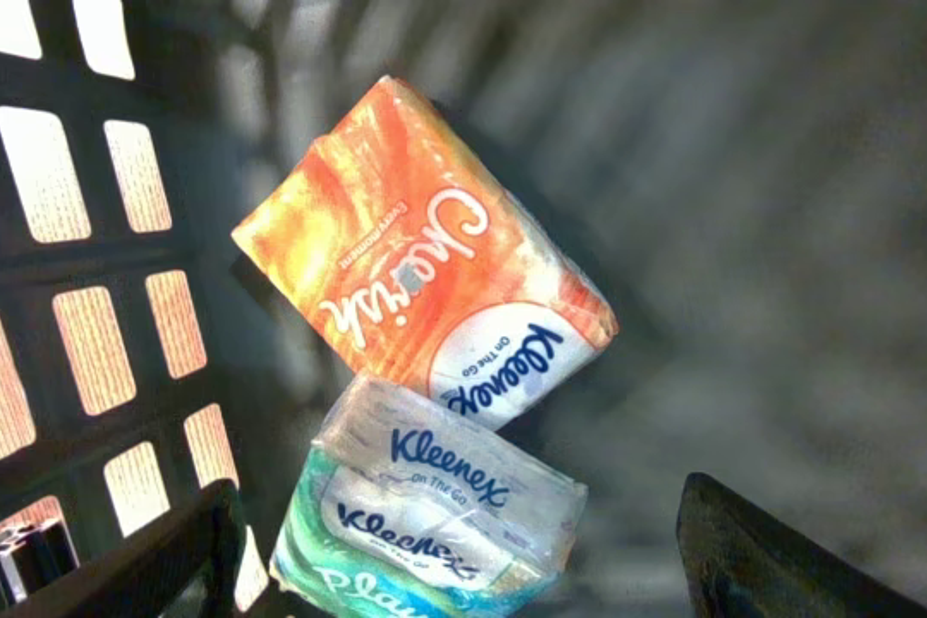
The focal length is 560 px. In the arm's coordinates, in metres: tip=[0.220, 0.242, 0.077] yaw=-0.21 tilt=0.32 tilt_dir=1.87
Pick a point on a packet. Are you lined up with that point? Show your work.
Packet: at (402, 249)
Where the gripper would land: (463, 489)
Offset right in the image ≈ -0.017 m
Offset up in the image ≈ 0.042 m
Image right, in the arm's axes = (cos(yaw), sin(yaw)) = (cos(-0.21), sin(-0.21)) = (0.978, -0.208)
Image up, in the arm's axes = (-sin(yaw), cos(yaw)) = (0.208, 0.978)
Move = offset right * image right + offset up * image up = -0.017 * (0.978, -0.208) + 0.042 * (0.208, 0.978) = (-0.008, 0.045) m
Target = tip + move = (0.220, 0.242) + (-0.008, 0.045) = (0.212, 0.287) m
Distance to move = sqrt((-0.008)^2 + 0.045^2) = 0.046 m
Lined up (within 0.02 m)? 0.046 >= 0.02, so no
